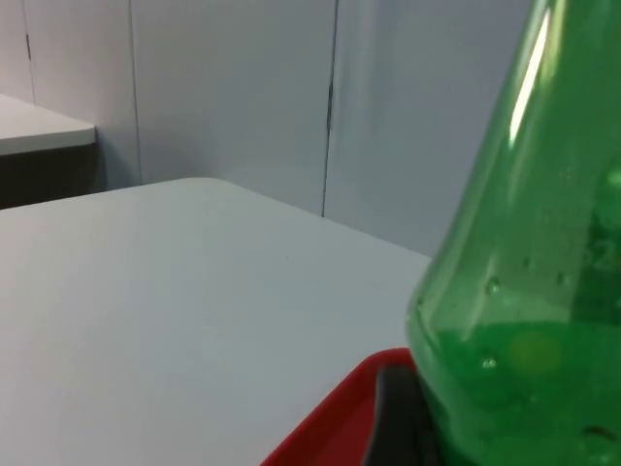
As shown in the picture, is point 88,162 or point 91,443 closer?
point 91,443

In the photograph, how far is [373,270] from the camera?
1.697ft

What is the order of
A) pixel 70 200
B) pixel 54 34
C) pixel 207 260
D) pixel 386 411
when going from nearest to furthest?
pixel 386 411 → pixel 207 260 → pixel 70 200 → pixel 54 34

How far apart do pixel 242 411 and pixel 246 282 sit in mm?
166

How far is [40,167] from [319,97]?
68.0cm

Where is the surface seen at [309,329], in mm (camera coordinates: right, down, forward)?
(0, 56, 411)

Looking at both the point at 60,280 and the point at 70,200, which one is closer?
the point at 60,280

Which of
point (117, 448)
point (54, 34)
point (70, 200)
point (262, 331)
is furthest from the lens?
point (54, 34)

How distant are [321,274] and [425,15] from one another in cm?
23.4

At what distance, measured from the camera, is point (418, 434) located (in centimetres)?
9.0

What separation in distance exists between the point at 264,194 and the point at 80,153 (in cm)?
47.0

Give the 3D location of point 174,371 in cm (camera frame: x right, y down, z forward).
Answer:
(-8.0, 7.2, 35.3)

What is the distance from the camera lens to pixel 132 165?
0.916m

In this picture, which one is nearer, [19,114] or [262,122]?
[262,122]

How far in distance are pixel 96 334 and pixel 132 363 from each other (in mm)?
44

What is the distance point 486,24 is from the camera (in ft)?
1.518

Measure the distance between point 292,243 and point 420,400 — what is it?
1.530 feet

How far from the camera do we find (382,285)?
0.489 metres

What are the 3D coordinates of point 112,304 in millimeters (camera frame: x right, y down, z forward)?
(-141, 39, 425)

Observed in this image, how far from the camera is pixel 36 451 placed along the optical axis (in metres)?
0.284

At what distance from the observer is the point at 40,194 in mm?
1097

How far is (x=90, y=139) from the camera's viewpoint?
962 mm

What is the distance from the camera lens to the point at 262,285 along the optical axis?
47.2 cm
